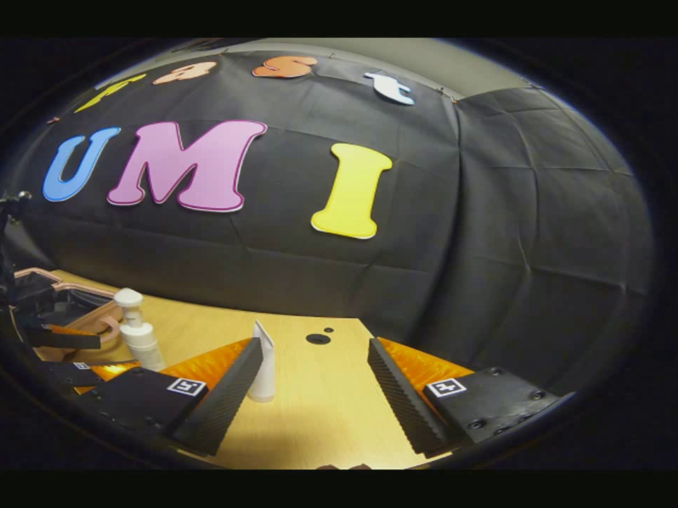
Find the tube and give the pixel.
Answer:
(267, 367)

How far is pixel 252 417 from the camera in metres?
0.200

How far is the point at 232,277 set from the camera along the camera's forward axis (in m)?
0.489

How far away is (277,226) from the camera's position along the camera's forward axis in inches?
18.99

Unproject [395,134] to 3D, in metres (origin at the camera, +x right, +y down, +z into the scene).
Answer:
(0.186, -0.418, 0.588)

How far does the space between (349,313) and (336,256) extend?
7.91 inches

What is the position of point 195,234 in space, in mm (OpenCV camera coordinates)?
(-322, -53, 428)

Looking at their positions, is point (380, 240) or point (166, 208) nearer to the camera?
point (166, 208)

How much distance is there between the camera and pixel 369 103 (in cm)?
56.4

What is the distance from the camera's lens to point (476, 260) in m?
0.594

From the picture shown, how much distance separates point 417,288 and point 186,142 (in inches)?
30.60

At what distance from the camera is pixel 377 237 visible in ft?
1.847

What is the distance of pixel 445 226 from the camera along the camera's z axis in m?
0.648

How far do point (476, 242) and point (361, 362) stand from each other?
52.1cm

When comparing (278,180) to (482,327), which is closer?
(278,180)

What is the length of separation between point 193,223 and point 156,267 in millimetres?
173

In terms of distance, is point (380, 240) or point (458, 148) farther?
point (458, 148)

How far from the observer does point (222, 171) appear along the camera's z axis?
0.419m
